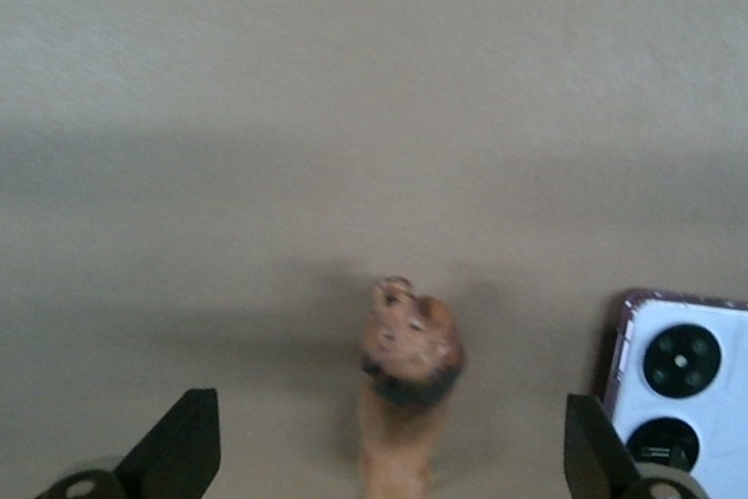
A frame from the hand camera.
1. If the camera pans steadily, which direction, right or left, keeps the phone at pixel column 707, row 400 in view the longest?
Right
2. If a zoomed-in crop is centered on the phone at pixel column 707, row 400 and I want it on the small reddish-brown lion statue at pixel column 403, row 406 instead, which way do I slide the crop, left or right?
Left
